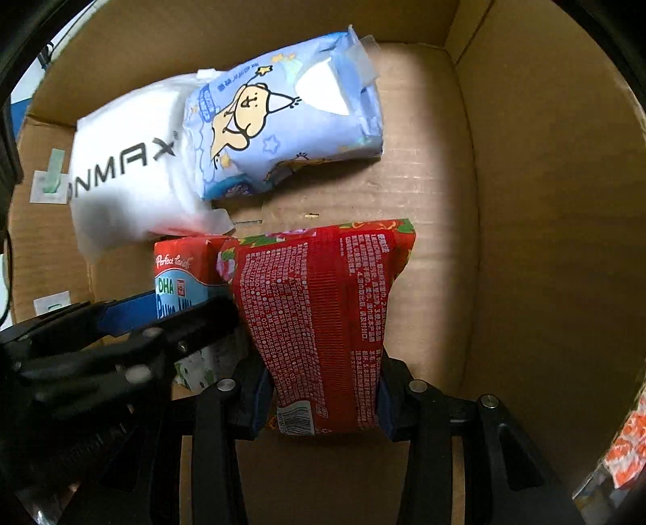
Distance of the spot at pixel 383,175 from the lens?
The range from the camera to the spot at pixel 383,175 is 0.11 meters.
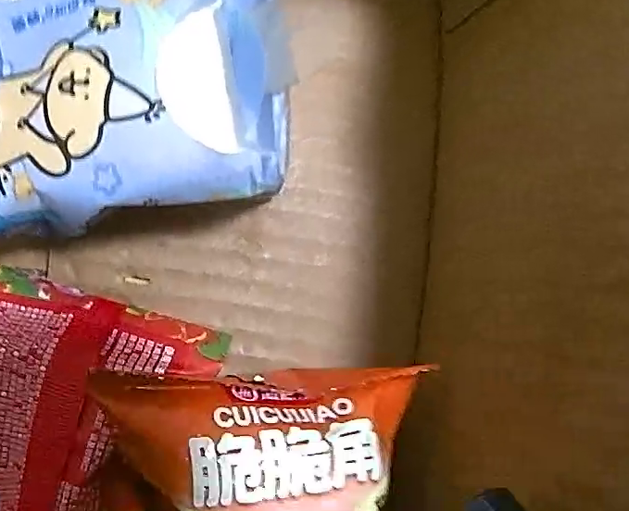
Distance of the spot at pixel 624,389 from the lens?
The range from the camera to the spot at pixel 624,389 is 0.09 meters.
